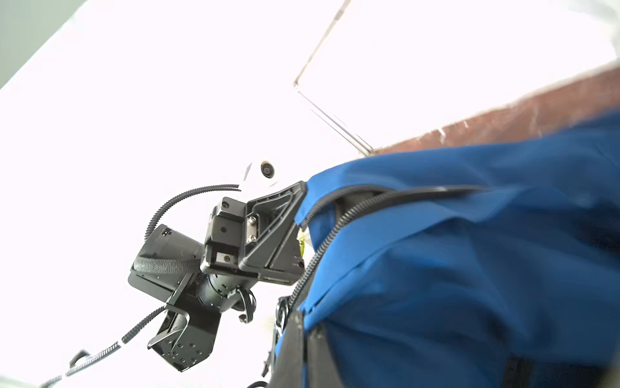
> Tell me which of the spot at pixel 303,163 and the spot at pixel 154,197 is more distant from the lens. Reply in plain English.
Looks like the spot at pixel 303,163.
> Depth of the spot at pixel 97,26 from the viewer? A rough figure will do. Reply in plain English.
Depth: 23 inches.
> distance from camera to the spot at pixel 117,75? A rough figure will do. Reply in plain English.
Somewhere near 24 inches.
> I want to know how far the spot at pixel 117,75 is from the spot at pixel 154,197. A rough figure will do. Reply in plain English.
Around 13 inches.
> Tell me if the spot at pixel 169,177 is nearer to the camera than 10 inches. Write 1 for yes and 0 for no.
0
